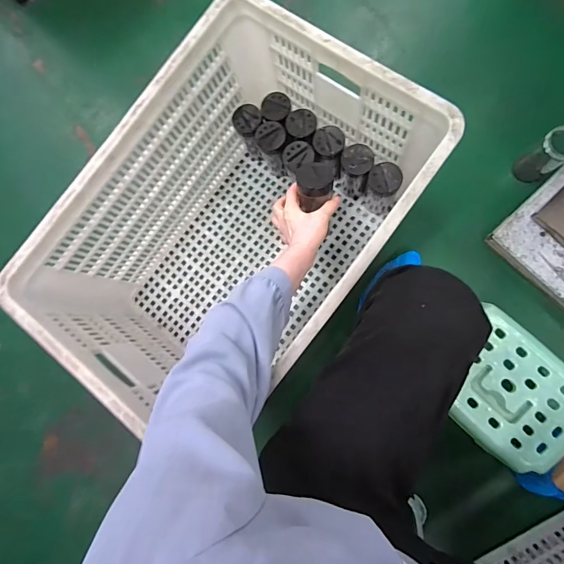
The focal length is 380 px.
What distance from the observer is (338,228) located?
2.762 ft

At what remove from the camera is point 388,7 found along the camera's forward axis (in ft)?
2.799

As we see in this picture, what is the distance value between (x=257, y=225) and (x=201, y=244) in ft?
0.457

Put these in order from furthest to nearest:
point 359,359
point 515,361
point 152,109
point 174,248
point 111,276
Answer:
point 174,248
point 111,276
point 515,361
point 152,109
point 359,359

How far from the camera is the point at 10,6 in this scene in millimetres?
976

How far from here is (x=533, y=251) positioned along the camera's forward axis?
2.491 ft

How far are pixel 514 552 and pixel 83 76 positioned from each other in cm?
138.8

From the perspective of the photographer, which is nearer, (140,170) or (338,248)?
(140,170)

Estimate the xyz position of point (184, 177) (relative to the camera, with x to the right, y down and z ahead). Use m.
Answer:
(-0.204, -0.217, 0.769)

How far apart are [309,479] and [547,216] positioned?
2.264 feet

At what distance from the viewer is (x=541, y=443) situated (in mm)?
618

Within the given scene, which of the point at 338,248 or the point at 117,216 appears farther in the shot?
the point at 338,248

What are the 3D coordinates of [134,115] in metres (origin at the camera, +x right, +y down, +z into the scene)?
(-0.224, -0.252, 0.554)

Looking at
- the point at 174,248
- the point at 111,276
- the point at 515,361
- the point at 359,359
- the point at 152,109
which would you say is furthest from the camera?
the point at 174,248

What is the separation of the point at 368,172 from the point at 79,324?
0.592m

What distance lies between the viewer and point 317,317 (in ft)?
1.631

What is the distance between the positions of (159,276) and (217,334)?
0.500 metres

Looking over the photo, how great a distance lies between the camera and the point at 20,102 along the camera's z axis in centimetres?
97.7

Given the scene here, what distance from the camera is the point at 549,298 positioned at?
0.784 metres

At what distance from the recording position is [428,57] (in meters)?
0.831

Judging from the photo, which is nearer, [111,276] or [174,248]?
[111,276]

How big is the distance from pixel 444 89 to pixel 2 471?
4.476 ft

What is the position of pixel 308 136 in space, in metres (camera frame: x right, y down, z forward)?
(0.052, -0.288, 0.728)
